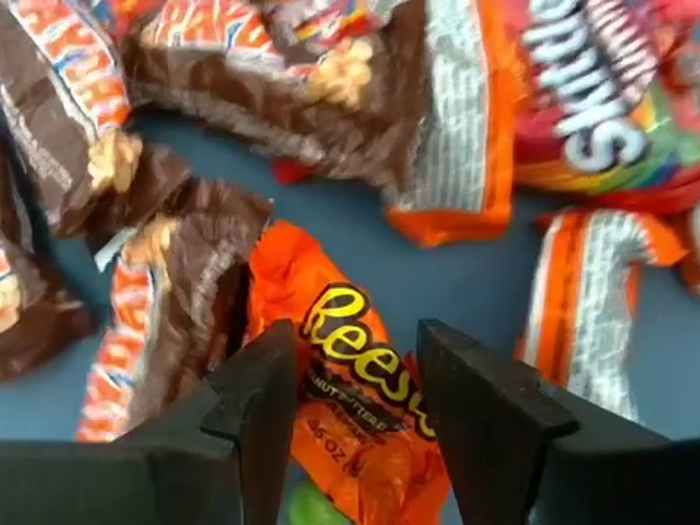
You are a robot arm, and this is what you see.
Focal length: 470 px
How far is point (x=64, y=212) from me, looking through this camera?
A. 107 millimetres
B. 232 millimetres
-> A. 107 millimetres
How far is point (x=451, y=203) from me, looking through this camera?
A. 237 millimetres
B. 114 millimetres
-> B. 114 millimetres
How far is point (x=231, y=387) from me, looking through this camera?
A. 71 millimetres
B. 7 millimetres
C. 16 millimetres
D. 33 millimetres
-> A. 71 millimetres
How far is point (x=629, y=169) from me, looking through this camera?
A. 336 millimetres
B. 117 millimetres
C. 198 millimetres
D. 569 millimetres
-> B. 117 millimetres
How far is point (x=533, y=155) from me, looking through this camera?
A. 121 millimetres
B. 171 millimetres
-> A. 121 millimetres
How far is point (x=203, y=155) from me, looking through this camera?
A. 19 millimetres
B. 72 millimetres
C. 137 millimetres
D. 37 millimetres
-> C. 137 millimetres
